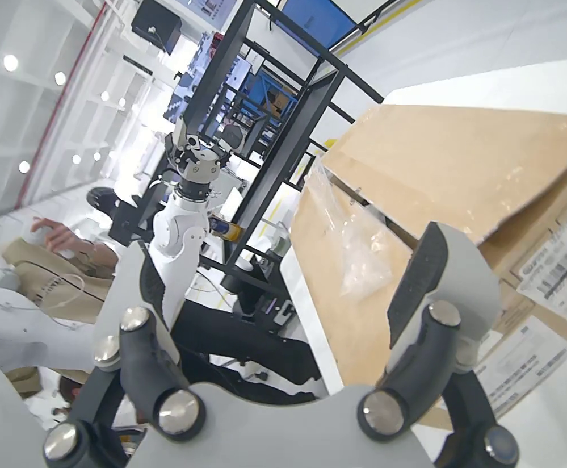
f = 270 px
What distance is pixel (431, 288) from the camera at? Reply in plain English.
Depth: 7.5 centimetres.
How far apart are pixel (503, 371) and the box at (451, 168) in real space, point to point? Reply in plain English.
It comes to 16.5 centimetres.
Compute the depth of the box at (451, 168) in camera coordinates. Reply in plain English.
About 20.3 centimetres from the camera.
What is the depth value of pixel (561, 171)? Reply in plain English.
13.6 centimetres or so.
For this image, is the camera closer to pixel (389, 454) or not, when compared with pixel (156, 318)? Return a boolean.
true
